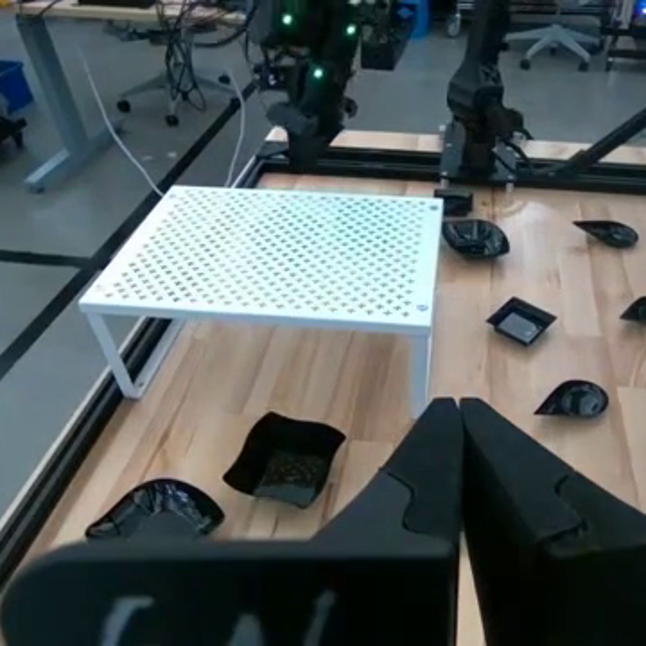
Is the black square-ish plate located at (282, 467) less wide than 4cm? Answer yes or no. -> No
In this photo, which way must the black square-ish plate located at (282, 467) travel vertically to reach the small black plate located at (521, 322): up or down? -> Up
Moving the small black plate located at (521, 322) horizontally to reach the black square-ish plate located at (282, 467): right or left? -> Left
